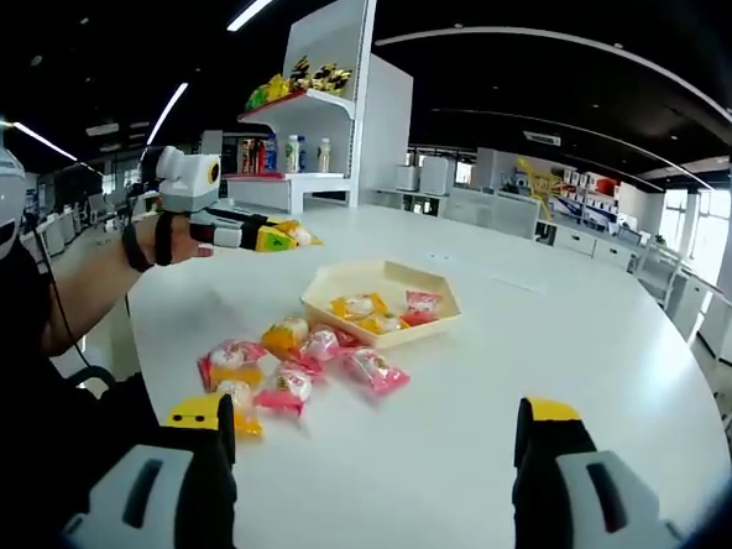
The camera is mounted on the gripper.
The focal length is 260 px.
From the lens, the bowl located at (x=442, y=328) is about 11.5 inches away.
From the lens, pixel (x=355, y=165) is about 47.2 inches away.
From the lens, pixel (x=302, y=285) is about 16.8 inches away.
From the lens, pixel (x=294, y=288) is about 16.1 inches away.
